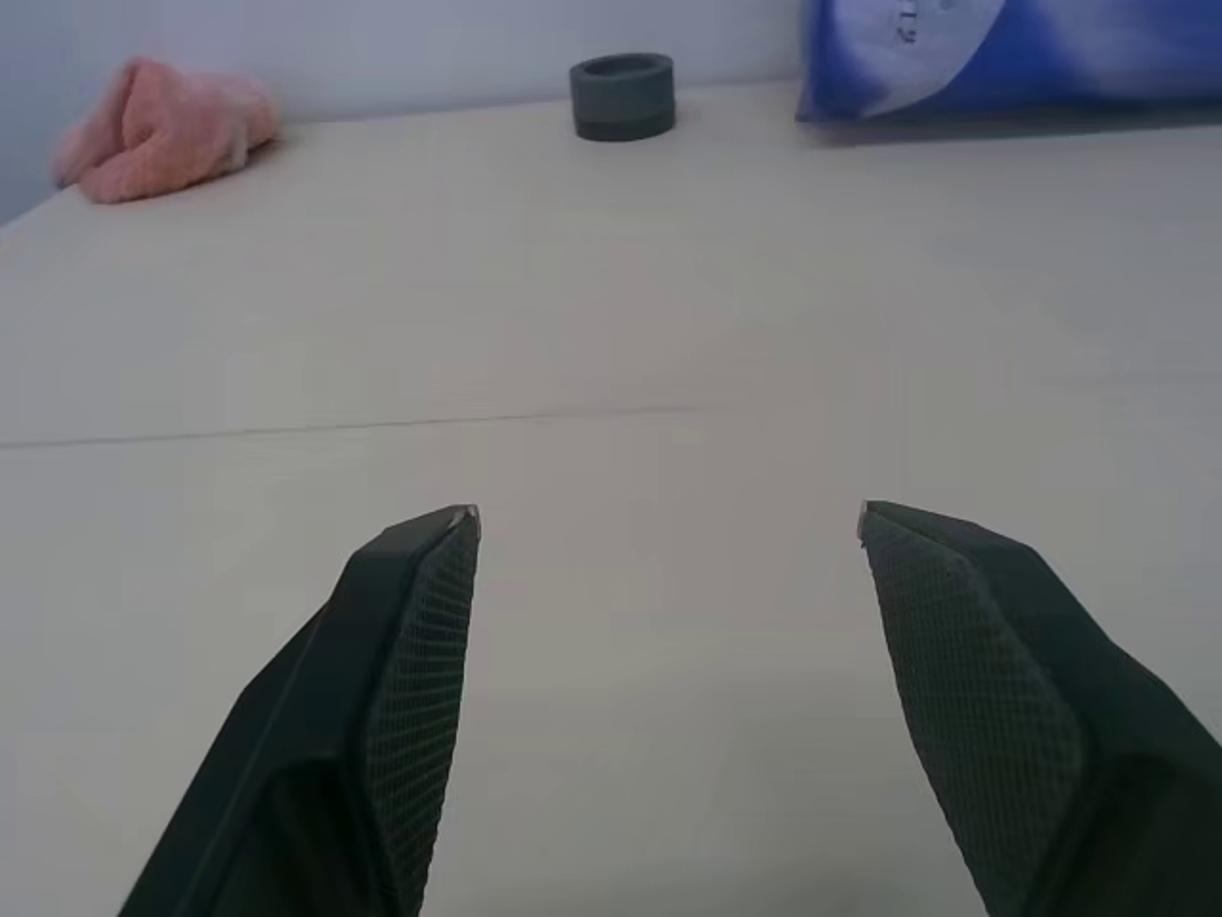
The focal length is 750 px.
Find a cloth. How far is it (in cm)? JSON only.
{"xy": [163, 132], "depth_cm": 44.0}
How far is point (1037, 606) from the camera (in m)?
0.07
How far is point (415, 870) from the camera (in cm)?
6.9
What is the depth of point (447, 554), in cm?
8.4
